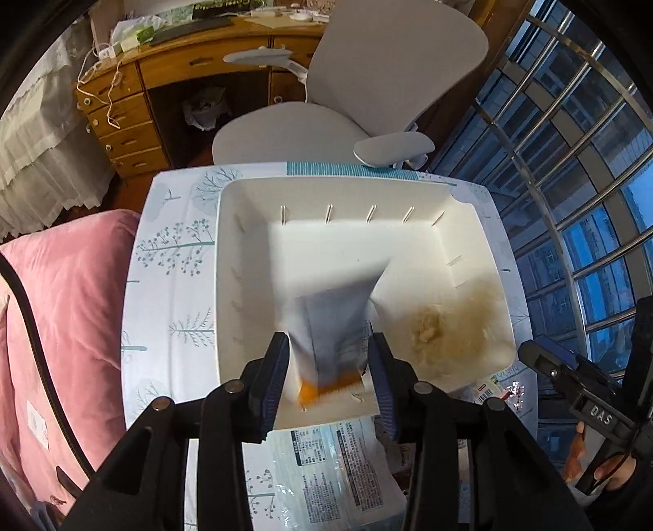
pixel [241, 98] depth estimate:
108 centimeters
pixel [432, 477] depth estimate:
4 centimeters
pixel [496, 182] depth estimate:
116 centimeters
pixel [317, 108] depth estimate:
71 centimeters
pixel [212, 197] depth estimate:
33 centimeters
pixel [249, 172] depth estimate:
35 centimeters
